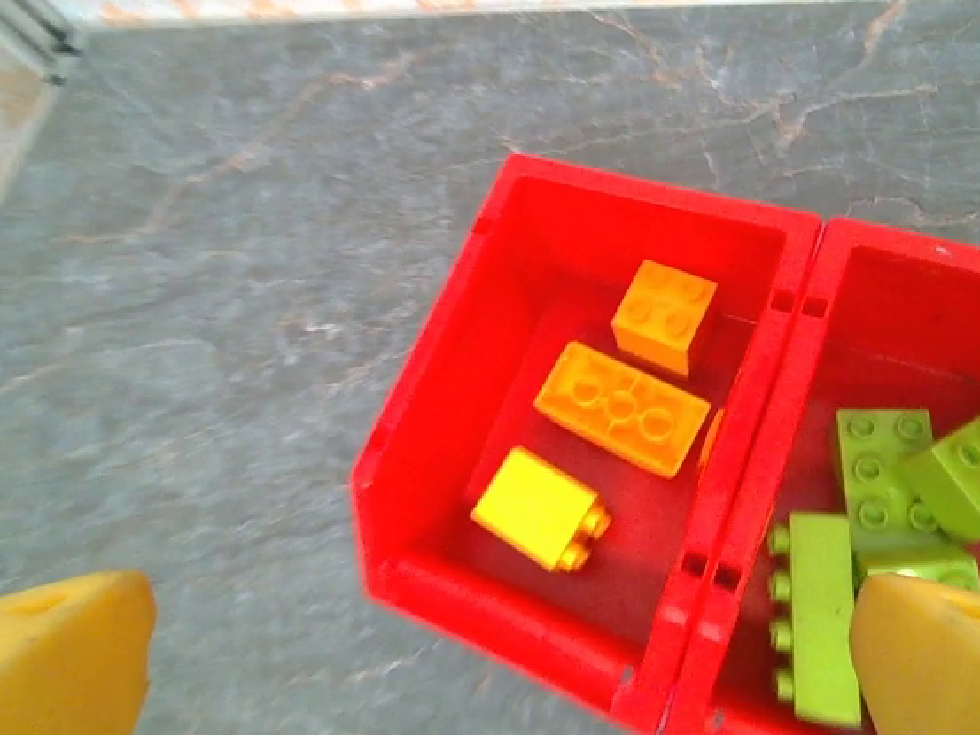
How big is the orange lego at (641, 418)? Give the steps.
True size ≈ 6.3 cm
Opposite edges: (552, 374), (692, 443)
Apparent size = √((692 − 552)² + (443 − 374)²) = 156 px
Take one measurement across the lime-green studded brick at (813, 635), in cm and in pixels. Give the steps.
True size ≈ 6.5 cm
Opposite edges: (806, 512), (819, 722)
Apparent size = √((819 − 806)² + (722 − 512)²) = 210 px
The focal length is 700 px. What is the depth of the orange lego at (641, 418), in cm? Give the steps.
Depth = focal length × true size / apparent size = 700 × 6.3 / 156 = 28.3 cm
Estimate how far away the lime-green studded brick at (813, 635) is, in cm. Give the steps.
Depth = focal length × true size / apparent size = 700 × 6.5 / 210 = 21.7 cm
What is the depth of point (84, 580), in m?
0.085
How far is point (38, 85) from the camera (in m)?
0.570
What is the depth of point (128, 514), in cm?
35.3
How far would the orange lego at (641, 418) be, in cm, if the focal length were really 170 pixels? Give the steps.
Depth = focal length × true size / apparent size = 170 × 6.3 / 156 = 6.9 cm
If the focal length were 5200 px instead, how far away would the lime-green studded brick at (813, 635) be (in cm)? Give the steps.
Depth = focal length × true size / apparent size = 5200 × 6.5 / 210 = 161.0 cm
